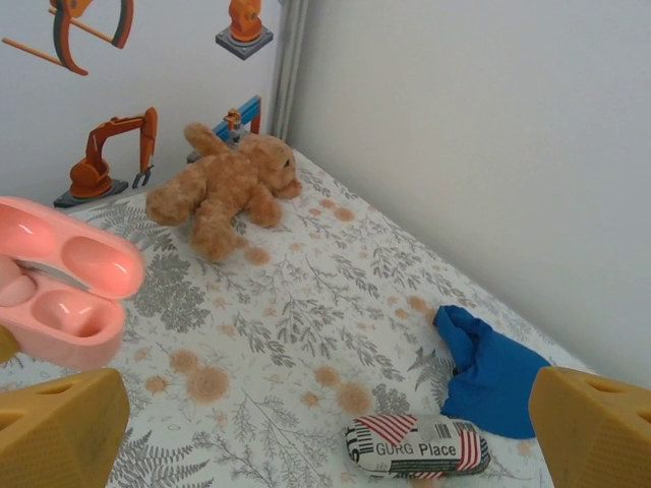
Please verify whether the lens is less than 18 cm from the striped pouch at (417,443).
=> No.
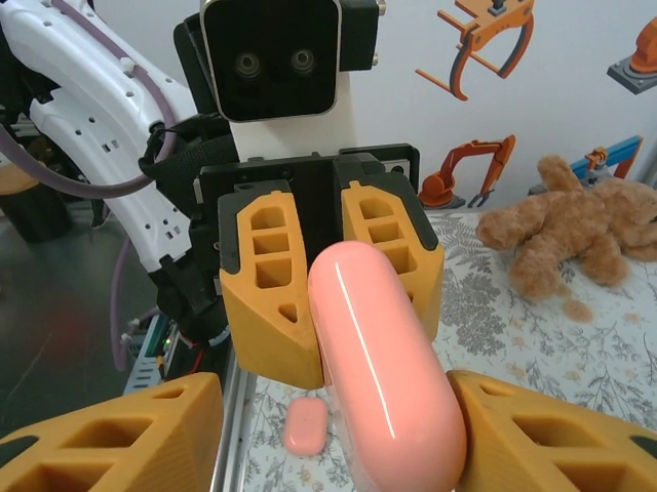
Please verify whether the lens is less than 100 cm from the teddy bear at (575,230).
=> Yes.
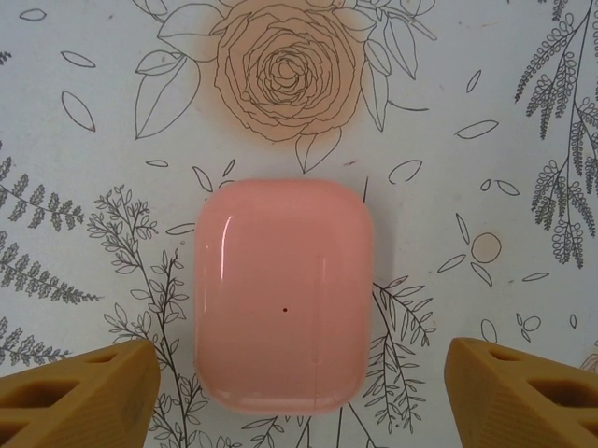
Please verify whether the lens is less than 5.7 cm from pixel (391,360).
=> No.
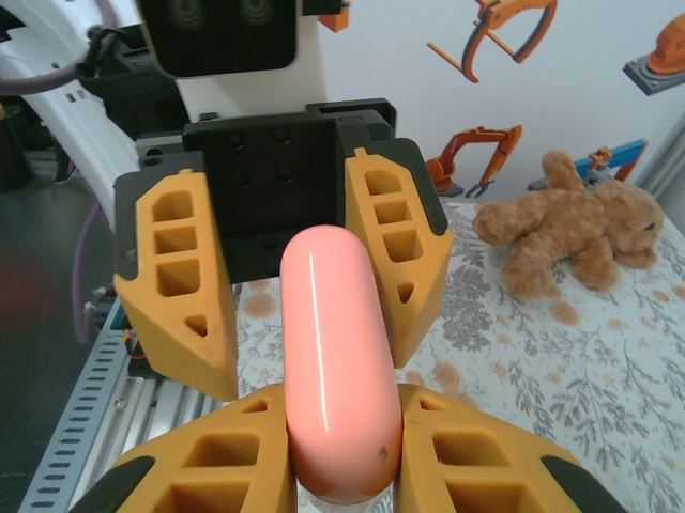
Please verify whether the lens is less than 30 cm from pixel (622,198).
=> No.
